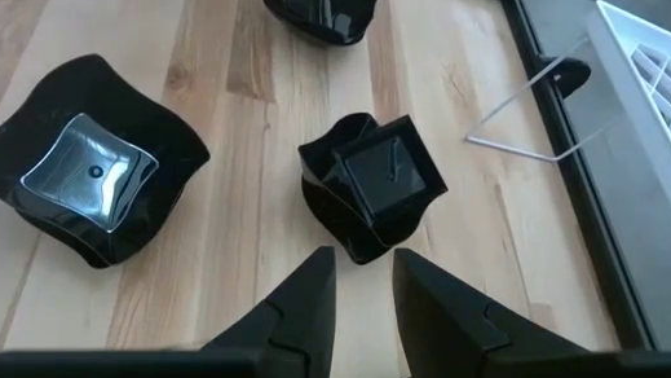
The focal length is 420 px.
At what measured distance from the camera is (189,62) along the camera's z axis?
320 millimetres

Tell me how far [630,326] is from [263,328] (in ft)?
1.37

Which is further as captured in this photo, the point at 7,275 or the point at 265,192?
the point at 265,192

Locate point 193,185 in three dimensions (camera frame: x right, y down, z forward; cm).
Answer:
(-9.3, -0.2, 27.4)

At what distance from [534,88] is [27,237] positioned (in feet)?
1.71

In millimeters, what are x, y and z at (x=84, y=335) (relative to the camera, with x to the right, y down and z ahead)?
(-129, 75, 210)

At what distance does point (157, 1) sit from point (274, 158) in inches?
6.40

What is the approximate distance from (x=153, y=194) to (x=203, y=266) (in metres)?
0.05

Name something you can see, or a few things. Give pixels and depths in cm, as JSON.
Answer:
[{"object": "wavy-edged plate", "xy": [85, 177], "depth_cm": 23.1}, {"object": "squarish plate", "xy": [372, 183], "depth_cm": 29.9}]

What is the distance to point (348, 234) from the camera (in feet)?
0.91

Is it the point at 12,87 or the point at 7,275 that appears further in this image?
the point at 12,87

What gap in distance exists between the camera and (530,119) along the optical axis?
0.48 m

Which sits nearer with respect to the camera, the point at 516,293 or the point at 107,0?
the point at 107,0

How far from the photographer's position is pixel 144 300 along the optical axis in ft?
0.75

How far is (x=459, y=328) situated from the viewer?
0.07m

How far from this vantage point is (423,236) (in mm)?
337

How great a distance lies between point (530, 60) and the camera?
53.3 centimetres

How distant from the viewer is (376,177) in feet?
0.98
